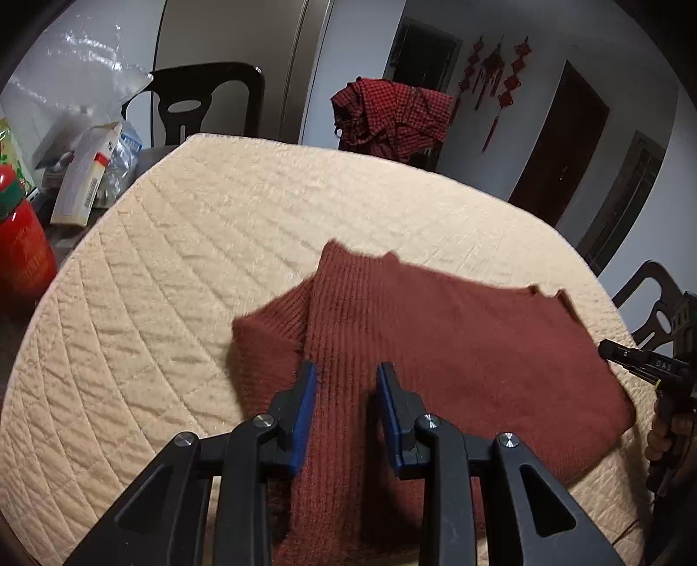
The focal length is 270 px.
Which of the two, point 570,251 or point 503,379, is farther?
point 570,251

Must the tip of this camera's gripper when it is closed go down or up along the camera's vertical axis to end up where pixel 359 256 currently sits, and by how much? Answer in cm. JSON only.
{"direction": "up", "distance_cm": 6.7}

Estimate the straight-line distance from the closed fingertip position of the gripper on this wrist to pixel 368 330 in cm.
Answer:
3.1

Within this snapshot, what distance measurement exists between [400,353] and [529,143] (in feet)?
8.248

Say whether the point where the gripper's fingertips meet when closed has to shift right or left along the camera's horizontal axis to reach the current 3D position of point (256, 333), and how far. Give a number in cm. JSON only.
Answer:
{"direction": "left", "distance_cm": 4.6}

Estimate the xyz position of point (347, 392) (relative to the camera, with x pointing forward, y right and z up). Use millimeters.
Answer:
(121, 2, -45)

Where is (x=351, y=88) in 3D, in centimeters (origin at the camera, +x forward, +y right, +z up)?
(75.6, 3.1, 76.6)

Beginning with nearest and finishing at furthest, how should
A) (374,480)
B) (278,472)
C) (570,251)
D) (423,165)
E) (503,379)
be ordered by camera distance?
(278,472) → (374,480) → (503,379) → (570,251) → (423,165)

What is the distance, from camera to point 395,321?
163 mm

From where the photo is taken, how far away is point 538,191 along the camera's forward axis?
1876 mm

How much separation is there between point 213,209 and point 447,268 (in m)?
0.240

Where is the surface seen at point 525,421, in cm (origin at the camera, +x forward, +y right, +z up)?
(12.4, 11.2, -7.6)

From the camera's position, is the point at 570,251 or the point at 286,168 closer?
the point at 286,168

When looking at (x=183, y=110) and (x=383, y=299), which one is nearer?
(x=383, y=299)

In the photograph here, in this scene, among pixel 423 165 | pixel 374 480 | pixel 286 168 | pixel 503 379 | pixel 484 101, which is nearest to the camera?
pixel 374 480

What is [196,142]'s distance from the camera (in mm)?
369

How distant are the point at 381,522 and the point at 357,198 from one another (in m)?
0.315

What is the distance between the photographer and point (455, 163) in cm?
246.5

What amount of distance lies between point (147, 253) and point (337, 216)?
18.8 centimetres

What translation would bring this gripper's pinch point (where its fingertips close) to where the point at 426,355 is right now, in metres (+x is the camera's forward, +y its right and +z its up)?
(0.019, 0.049, 0.001)

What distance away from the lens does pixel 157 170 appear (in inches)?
10.79

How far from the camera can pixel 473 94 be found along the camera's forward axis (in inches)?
76.13

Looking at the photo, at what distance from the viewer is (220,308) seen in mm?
159

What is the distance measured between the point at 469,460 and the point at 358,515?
0.188ft

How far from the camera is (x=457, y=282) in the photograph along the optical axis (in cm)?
21.5

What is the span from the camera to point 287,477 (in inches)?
2.53

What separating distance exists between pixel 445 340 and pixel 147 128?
113.0 cm
